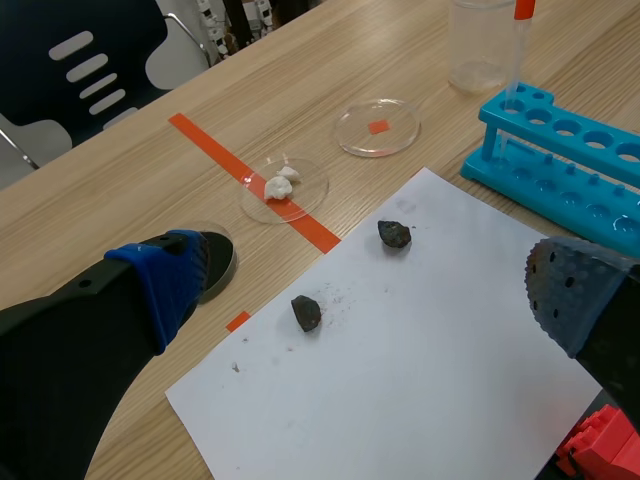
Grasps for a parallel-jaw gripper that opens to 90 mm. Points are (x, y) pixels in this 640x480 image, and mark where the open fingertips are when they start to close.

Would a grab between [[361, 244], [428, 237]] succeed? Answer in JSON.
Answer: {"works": true}

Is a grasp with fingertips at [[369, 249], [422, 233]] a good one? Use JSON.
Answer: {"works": true}

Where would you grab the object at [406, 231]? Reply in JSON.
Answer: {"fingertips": [[353, 232], [435, 244]]}

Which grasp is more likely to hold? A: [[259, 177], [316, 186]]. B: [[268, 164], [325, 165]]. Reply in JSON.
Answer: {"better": "A", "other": "misses"}

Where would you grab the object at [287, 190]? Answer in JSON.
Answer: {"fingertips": [[262, 184], [304, 188]]}

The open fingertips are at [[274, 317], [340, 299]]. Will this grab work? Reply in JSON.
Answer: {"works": true}

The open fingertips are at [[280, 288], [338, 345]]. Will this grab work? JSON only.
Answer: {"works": true}

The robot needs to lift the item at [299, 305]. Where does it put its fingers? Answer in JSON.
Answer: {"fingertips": [[284, 323], [333, 305]]}

